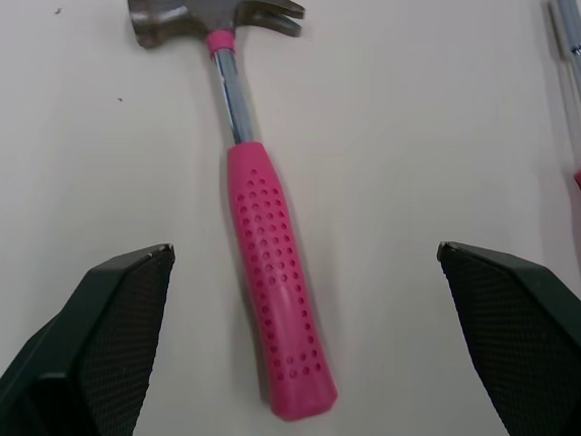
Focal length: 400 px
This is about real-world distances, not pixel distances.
Q: What's the distance between the spot at pixel x=224, y=133 and the spot at pixel x=127, y=174?
A: About 4.6 cm.
Q: the depth at the spot at pixel x=308, y=428?
A: About 15.2 cm.
Q: How far off is the spot at pixel x=266, y=157 from whoever took this picture?
A: About 16.2 cm.
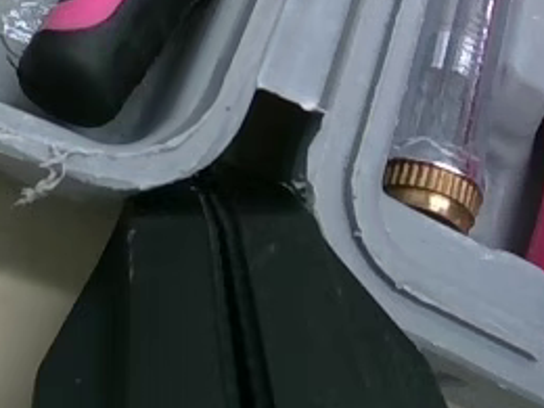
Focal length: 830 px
Q: What's the distance between the spot at pixel x=293, y=157 and the spot at pixel x=476, y=342?
A: About 2.8 cm.
Q: the depth at the spot at pixel x=126, y=116?
A: About 8.8 cm.
Q: How far off is the spot at pixel x=335, y=279 from whoever took this picture?
A: About 7.3 cm.
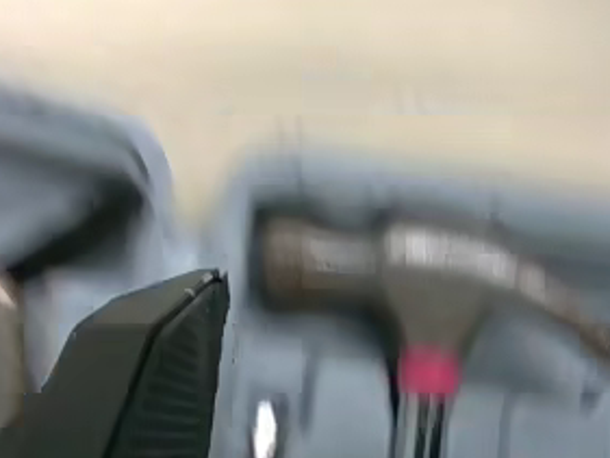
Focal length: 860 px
Q: What's the distance between the spot at pixel x=213, y=233 and the spot at pixel x=118, y=222?
A: About 2.1 cm.
Q: the depth at the spot at pixel x=202, y=116?
A: About 20.3 cm.
Q: How far off is the spot at pixel x=118, y=222 from whoever took this picture?
A: About 18.3 cm.
